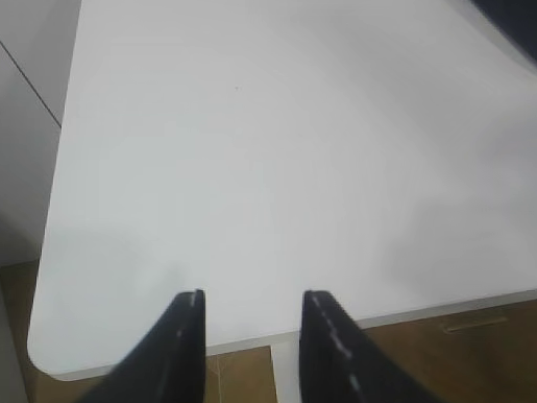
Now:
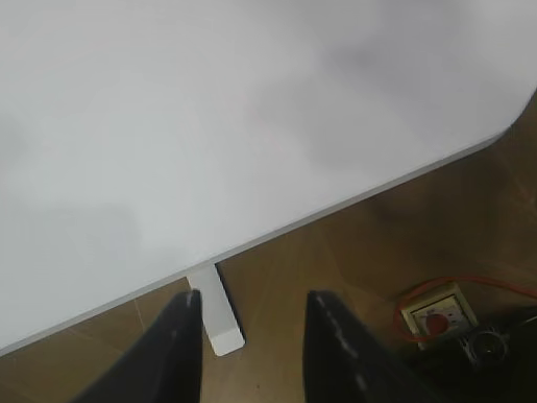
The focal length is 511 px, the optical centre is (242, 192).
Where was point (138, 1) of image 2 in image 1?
[301, 102]
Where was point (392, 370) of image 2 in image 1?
on the gripper
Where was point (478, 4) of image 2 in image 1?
out of view
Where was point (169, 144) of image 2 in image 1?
[302, 215]
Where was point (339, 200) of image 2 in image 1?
[454, 295]
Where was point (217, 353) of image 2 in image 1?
out of view
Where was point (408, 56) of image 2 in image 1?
out of view
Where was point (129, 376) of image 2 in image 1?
on the gripper
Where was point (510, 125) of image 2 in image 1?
out of view
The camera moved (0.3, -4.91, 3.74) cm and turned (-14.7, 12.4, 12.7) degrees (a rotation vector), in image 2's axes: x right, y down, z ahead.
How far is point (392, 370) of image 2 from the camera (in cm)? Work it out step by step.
Same point in image 1: it moves with the camera, so can't triangulate
Estimated depth ≈ 8.4 cm
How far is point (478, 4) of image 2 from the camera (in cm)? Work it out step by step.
Same point in image 1: out of view, so can't triangulate
Estimated depth ≈ 33.5 cm
